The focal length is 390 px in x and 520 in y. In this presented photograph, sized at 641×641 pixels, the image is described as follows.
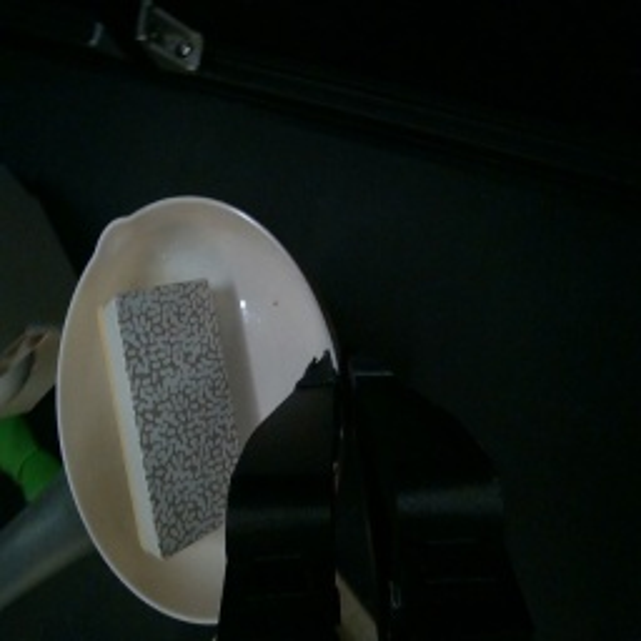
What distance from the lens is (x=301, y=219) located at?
262 millimetres

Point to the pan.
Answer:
(276, 346)

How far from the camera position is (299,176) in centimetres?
26.3

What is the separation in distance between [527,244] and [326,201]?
0.417 ft

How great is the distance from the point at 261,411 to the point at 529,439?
0.553 ft

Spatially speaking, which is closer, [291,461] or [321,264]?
[291,461]

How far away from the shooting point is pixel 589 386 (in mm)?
233

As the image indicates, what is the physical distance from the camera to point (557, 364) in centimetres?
23.6

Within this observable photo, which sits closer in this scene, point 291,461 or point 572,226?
point 291,461

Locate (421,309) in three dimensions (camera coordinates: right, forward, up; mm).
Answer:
(63, 249, 4)

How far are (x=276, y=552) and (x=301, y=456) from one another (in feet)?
0.049

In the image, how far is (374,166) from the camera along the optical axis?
0.257 metres

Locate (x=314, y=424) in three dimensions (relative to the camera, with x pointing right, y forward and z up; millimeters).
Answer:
(-2, 92, -19)

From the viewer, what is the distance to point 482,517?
7.1 centimetres

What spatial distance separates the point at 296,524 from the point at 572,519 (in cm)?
22.9

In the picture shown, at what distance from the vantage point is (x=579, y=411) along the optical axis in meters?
0.233

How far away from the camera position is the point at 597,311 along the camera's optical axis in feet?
0.769
